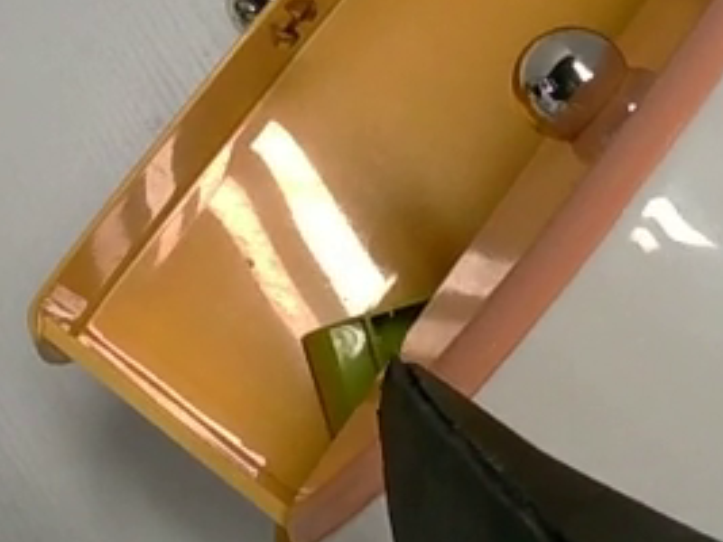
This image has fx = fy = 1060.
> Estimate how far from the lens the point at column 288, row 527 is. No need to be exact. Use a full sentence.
The range from the camera to the point at column 288, row 527 is 235mm.
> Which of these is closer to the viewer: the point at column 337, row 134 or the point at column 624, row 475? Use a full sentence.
Of the point at column 337, row 134 and the point at column 624, row 475, the lower depth value goes to the point at column 624, row 475.
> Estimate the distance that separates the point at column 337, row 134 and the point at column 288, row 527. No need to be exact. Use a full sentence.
The distance of the point at column 337, row 134 from the point at column 288, row 527 is about 136mm.
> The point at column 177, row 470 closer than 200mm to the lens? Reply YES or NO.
NO
